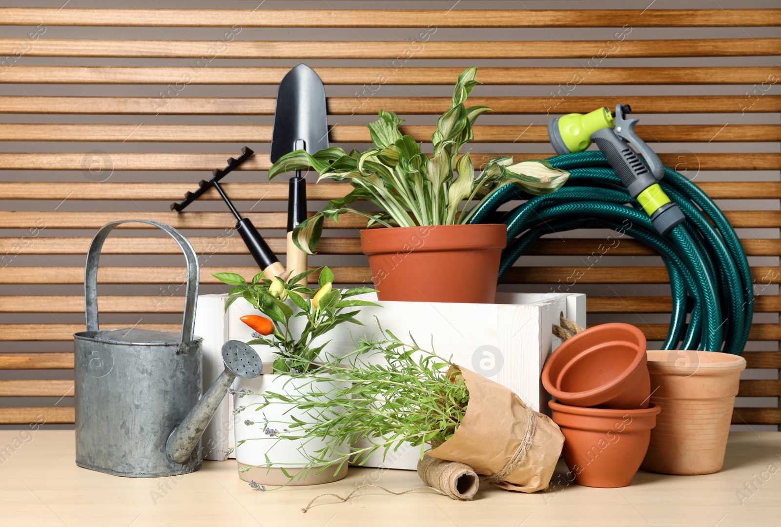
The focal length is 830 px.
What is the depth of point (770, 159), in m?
1.022
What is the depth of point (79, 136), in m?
1.039
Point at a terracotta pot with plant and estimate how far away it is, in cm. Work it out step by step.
Location: (423, 204)
Opposite edges: (269, 175), (554, 190)
Size in pixels = sqrt((554 - 269)^2 + (190 - 175)^2) = 285 px
Real size ≈ 29.2 cm
Distance = focal length * real size / size in pixels = 830 * 29.2 / 285 = 85.0 cm
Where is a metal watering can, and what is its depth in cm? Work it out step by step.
Location: (146, 383)
Opposite edges: (141, 477), (153, 222)
Size in pixels = sqrt((153 - 141)^2 + (477 - 222)^2) = 255 px
Real size ≈ 24.1 cm
Distance = focal length * real size / size in pixels = 830 * 24.1 / 255 = 78.4 cm
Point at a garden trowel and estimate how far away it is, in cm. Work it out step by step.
Location: (299, 136)
Opposite edges: (300, 283), (302, 64)
Size in pixels = sqrt((302 - 300)^2 + (283 - 64)^2) = 219 px
Real size ≈ 26.7 cm
Distance = focal length * real size / size in pixels = 830 * 26.7 / 219 = 101.2 cm
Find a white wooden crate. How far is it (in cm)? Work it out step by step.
Location: (458, 336)
Opposite edges: (195, 330), (583, 324)
Size in pixels = sqrt((583 - 195)^2 + (330 - 324)^2) = 388 px
Real size ≈ 36.4 cm
Distance = focal length * real size / size in pixels = 830 * 36.4 / 388 = 77.9 cm
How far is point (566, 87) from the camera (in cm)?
103.3
